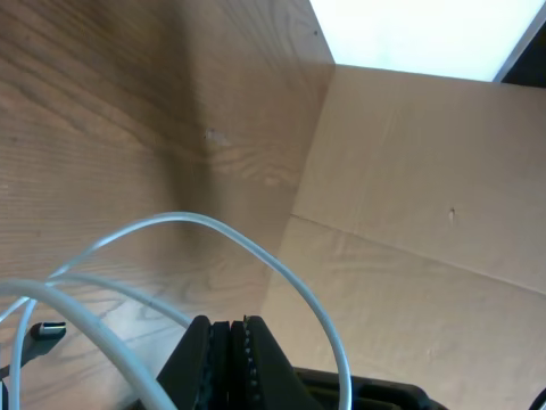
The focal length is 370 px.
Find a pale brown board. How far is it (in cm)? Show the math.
Position in the image: (447, 169)
Opposite edges: (440, 260), (493, 84)
Apparent size = √((493 − 440)² + (260 − 84)²) = 184 px
True size ≈ 41.3 cm
Depth = focal length × true size ÷ apparent size = 370 × 41.3 ÷ 184 = 83.0 cm
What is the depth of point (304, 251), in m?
0.99
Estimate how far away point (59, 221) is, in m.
0.33
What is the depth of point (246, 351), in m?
0.08
